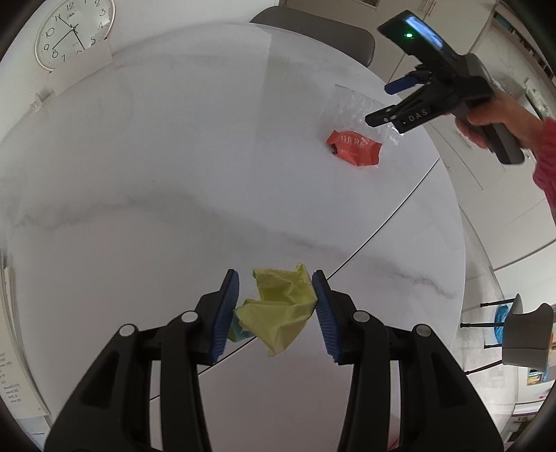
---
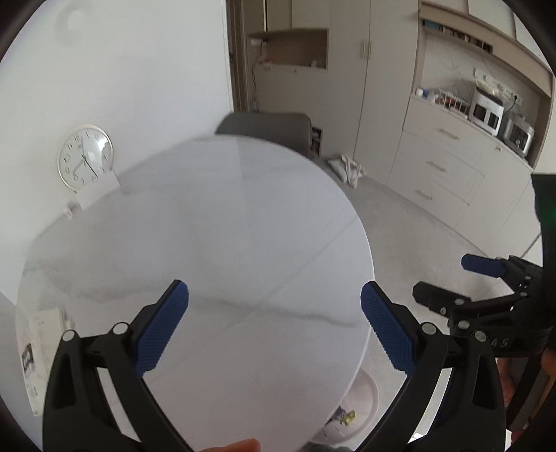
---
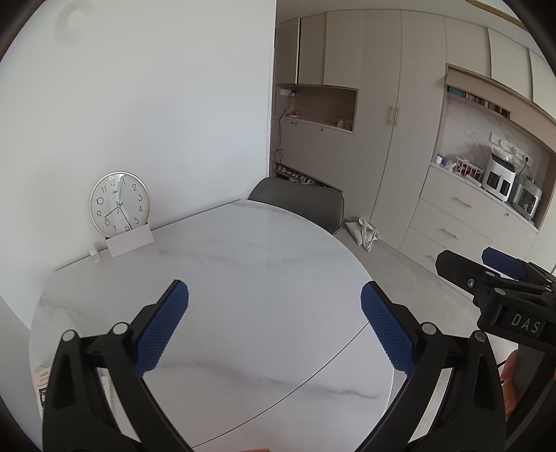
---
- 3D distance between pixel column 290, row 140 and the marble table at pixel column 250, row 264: 219.6 cm
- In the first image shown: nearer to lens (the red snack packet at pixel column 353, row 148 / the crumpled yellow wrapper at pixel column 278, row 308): the crumpled yellow wrapper
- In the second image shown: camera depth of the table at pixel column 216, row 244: 47.5 cm
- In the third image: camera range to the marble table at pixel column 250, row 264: 68.2 cm
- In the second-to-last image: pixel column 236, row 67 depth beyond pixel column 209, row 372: 195.2 cm
